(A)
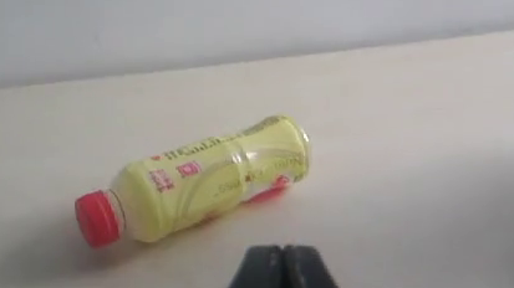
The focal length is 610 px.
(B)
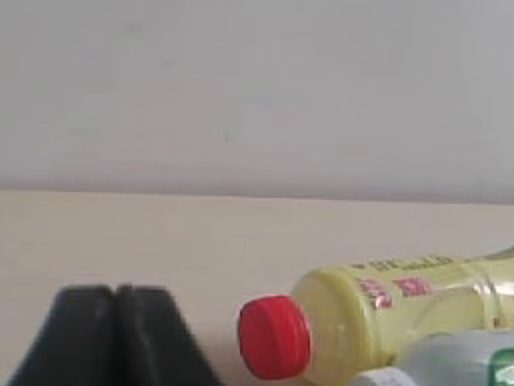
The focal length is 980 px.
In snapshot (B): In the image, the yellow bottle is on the right.
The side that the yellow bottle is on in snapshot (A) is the left.
